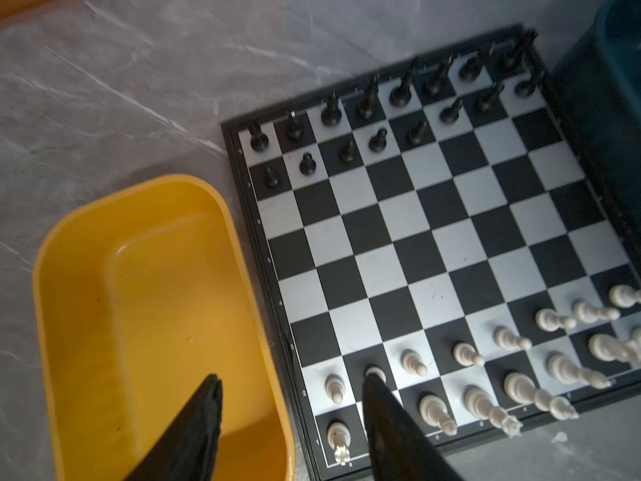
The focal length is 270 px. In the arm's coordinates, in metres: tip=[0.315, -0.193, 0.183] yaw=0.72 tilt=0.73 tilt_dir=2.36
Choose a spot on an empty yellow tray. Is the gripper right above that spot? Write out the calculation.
Empty yellow tray: at (41, 292)
Where the gripper would land: (300, 345)
Offset right in the image ~ -0.201 m
Offset up in the image ~ 0.041 m
Image right, in the arm's axes = (cos(yaw), sin(yaw)) = (cos(0.72), sin(0.72)) = (0.752, 0.659)
Image up, in the arm's axes = (-sin(yaw), cos(yaw)) = (-0.659, 0.752)
Move = offset right * image right + offset up * image up = -0.201 * (0.752, 0.659) + 0.041 * (-0.659, 0.752) = (-0.178, -0.102) m
New position = tip + move = (0.315, -0.193) + (-0.178, -0.102) = (0.137, -0.295) m
Length of the move = sqrt((-0.178)**2 + (-0.102)**2) = 0.205 m
Lined up (within 0.02 m)? 0.205 >= 0.02, so no
